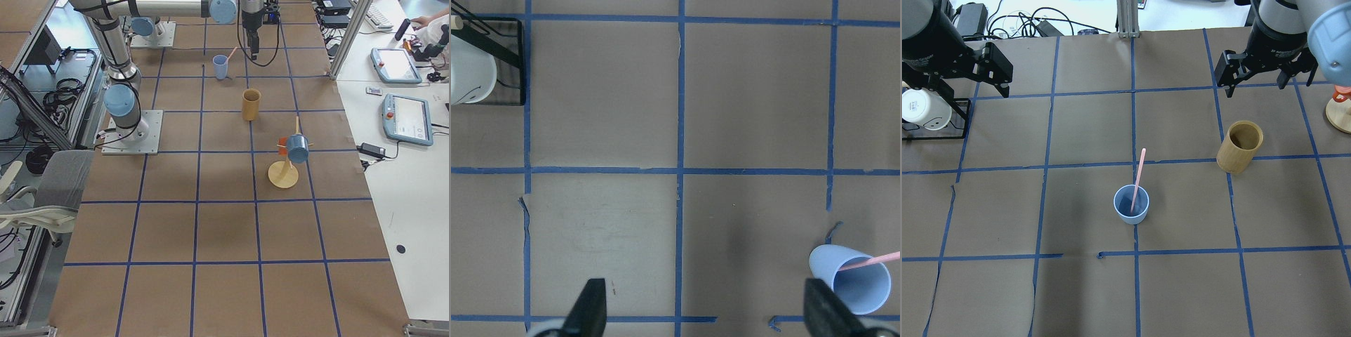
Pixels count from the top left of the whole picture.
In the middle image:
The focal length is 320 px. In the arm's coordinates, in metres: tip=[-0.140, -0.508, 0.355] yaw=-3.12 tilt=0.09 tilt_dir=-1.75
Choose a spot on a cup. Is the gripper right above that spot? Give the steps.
Cup: at (852, 280)
Going straight down, the gripper lands at: (681, 200)
Error right in the picture ~ 0.253 m
Error up in the picture ~ -0.115 m
Picture right, in the arm's axes = (cos(yaw), sin(yaw)) = (cos(-3.12), sin(-3.12)) = (-1.000, -0.022)
Picture up, in the arm's axes = (-sin(yaw), cos(yaw)) = (0.022, -1.000)
Move = error right * picture right + error up * picture up = 0.253 * (-1.000, -0.022) + (-0.115) * (0.022, -1.000) = (-0.256, 0.109) m
Goal = tip + move = (-0.140, -0.508) + (-0.256, 0.109) = (-0.396, -0.399) m
Distance to move = sqrt((-0.256)**2 + 0.109**2) = 0.278 m
Lined up (within 0.02 m)? 0.278 >= 0.02, so no
